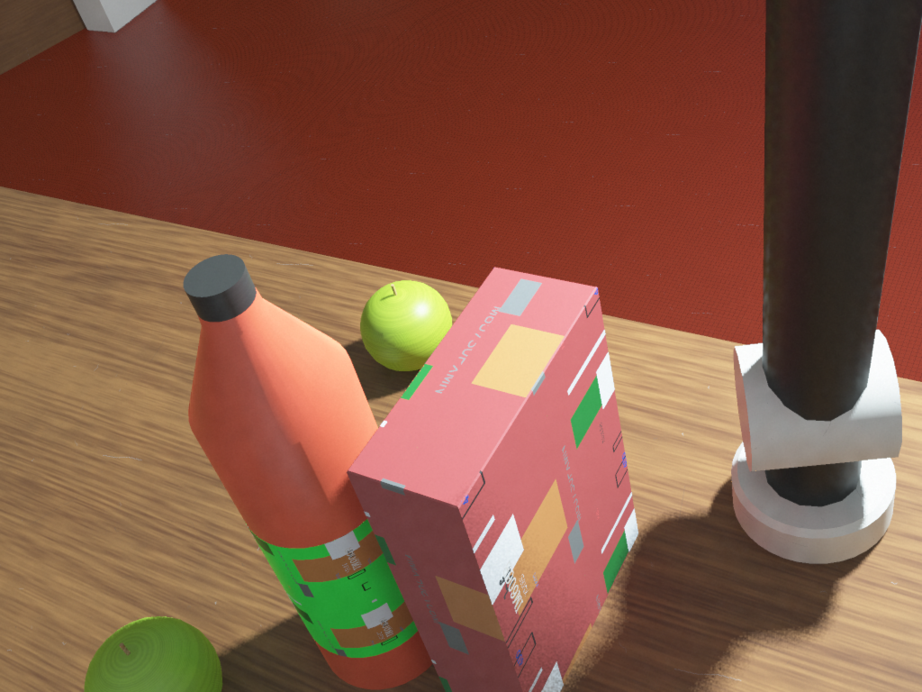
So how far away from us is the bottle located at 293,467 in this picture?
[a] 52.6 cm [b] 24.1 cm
[a] 52.6 cm
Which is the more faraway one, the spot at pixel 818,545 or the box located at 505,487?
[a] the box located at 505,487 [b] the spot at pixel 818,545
[b] the spot at pixel 818,545
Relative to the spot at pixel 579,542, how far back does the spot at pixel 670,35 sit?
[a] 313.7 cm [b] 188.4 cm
[b] 188.4 cm
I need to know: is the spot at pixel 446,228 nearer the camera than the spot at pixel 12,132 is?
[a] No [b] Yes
[b] Yes
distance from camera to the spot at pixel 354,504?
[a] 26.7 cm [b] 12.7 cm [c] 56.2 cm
[c] 56.2 cm
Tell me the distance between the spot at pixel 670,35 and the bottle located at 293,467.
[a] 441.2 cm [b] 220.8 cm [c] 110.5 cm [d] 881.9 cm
[b] 220.8 cm
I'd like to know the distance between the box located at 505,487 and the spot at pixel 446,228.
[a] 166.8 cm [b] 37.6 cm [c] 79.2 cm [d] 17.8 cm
[a] 166.8 cm
